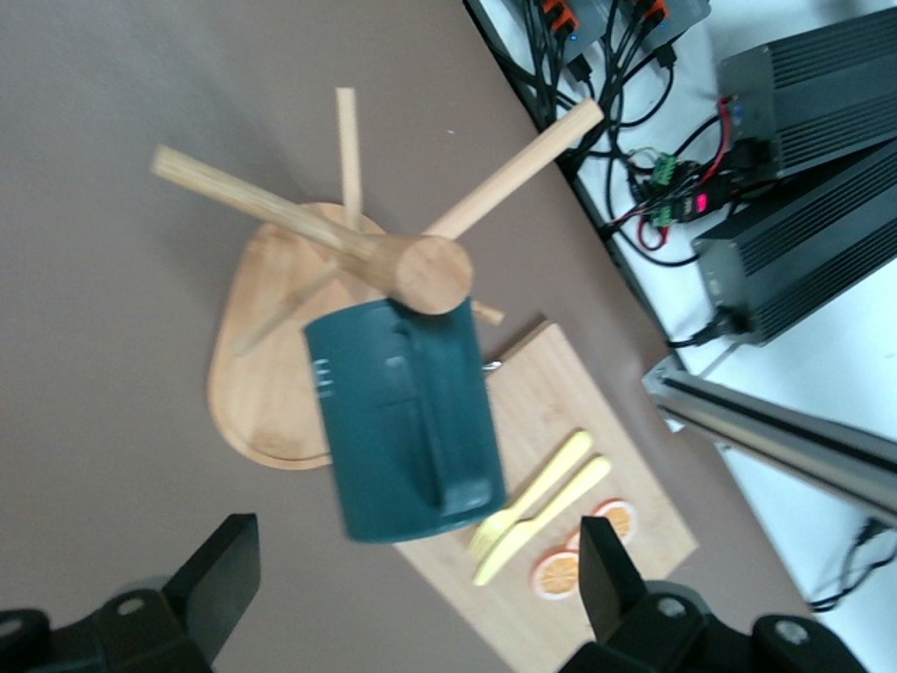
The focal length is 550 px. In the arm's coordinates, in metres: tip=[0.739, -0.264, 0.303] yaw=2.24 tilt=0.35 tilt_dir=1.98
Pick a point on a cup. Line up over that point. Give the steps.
Cup: pixel (407, 428)
Where the gripper would land: (383, 481)
Gap right in the picture ≈ 0.010 m
Gap up in the picture ≈ 0.022 m
Picture right, in the arm's axes = (cos(yaw), sin(yaw)) = (cos(2.24), sin(2.24)) = (-0.620, 0.784)
Picture up, in the arm's axes = (-sin(yaw), cos(yaw)) = (-0.784, -0.620)
Move = gap right · picture right + gap up · picture up = 0.010 · (-0.620, 0.784) + 0.022 · (-0.784, -0.620) = (-0.023, -0.006) m
New position = tip + move = (0.739, -0.264) + (-0.023, -0.006) = (0.716, -0.270) m
Distance to move = √((-0.023)² + (-0.006)²) = 0.024 m
Lined up before moving (within 0.02 m)? 0.024 ≥ 0.02, so no
